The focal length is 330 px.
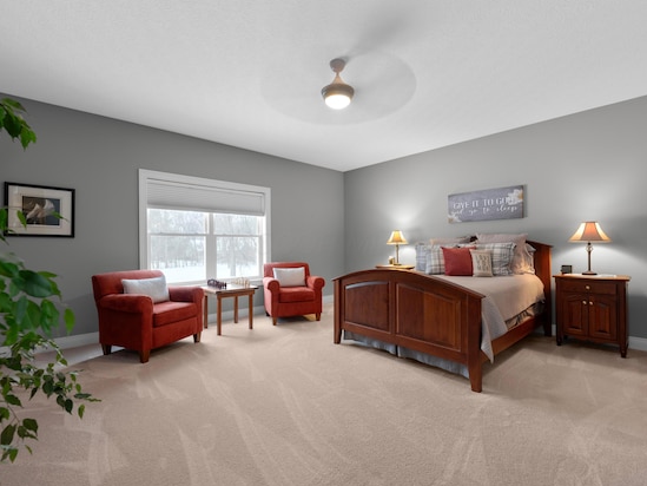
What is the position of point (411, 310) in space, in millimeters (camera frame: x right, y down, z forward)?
(796, 609, 2956)

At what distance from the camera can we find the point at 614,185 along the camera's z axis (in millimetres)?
3504

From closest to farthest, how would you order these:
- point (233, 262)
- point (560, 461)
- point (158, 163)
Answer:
point (560, 461) < point (158, 163) < point (233, 262)

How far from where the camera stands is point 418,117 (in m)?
3.83

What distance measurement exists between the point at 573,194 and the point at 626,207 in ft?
1.64

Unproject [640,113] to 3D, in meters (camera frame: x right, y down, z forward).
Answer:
(3.26, -1.33, 3.34)

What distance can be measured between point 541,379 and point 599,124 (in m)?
2.89

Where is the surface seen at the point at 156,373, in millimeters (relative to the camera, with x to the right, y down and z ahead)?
(-1418, 1106, 2840)

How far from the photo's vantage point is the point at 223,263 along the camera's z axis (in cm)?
499

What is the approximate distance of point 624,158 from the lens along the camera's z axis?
345 centimetres

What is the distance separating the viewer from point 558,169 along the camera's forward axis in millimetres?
3904

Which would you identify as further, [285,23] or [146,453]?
[285,23]

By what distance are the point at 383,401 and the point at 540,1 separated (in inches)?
111

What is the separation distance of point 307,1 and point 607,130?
3.52 meters

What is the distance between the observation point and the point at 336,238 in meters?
6.41

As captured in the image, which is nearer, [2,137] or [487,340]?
[487,340]

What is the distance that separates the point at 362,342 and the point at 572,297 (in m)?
2.22

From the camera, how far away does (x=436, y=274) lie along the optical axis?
410 cm

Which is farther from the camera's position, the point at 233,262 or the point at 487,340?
the point at 233,262

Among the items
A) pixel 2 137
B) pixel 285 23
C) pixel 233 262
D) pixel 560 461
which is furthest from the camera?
pixel 233 262

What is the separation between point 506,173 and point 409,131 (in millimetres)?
1408

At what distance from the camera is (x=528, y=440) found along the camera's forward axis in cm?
185

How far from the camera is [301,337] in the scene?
3.85 metres
